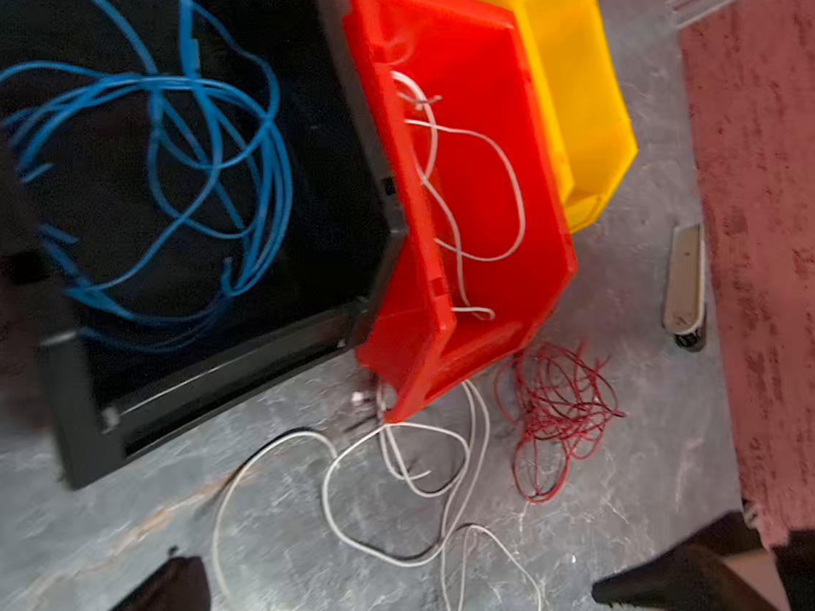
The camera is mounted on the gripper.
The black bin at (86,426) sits 0.103 m from the gripper's fingertips.
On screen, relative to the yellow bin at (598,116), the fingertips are lower.
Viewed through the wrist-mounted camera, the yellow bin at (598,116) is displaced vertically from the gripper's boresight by 0.036 m up.
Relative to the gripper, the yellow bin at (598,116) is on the right.
